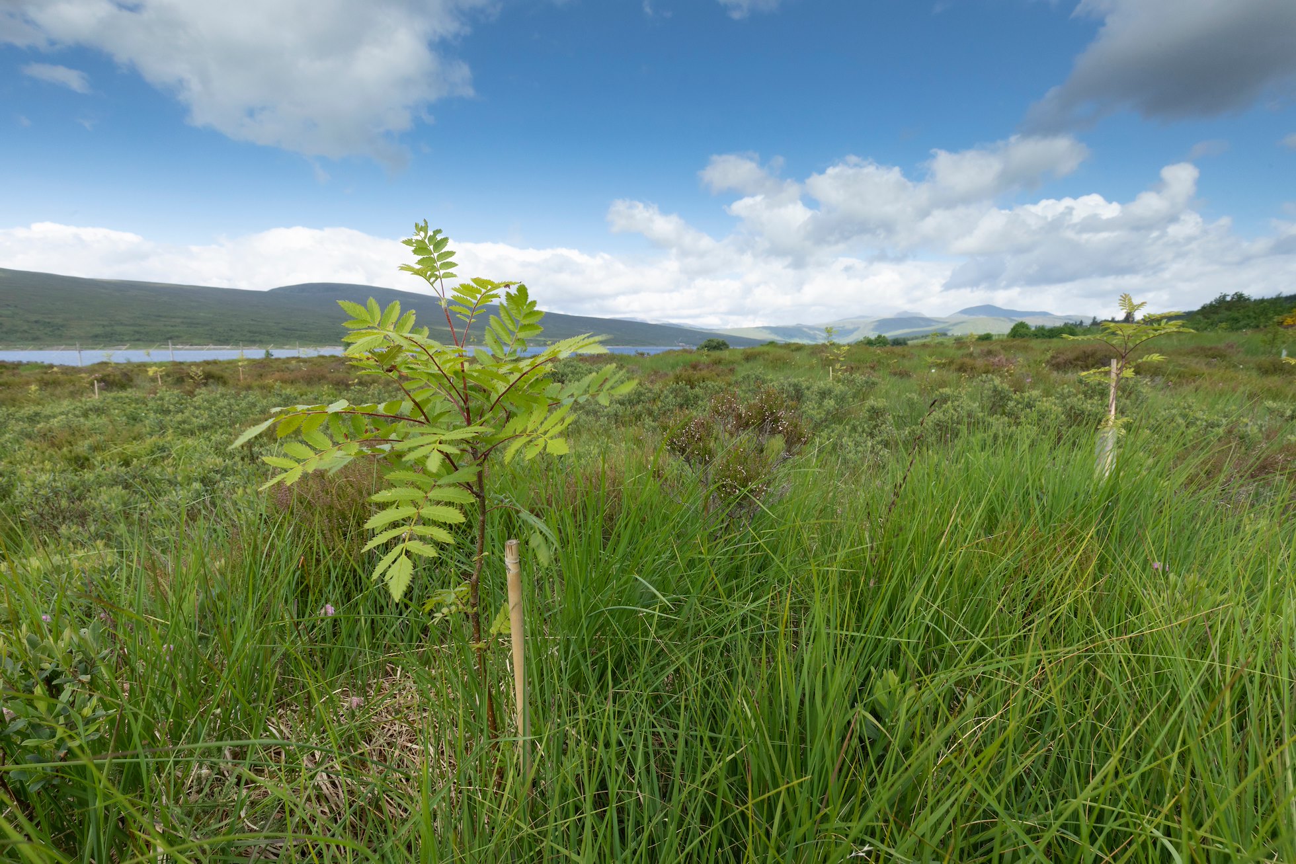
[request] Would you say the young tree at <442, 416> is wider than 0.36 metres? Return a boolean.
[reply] True
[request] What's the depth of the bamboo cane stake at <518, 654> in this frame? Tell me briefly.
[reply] The depth is 1.06 metres.
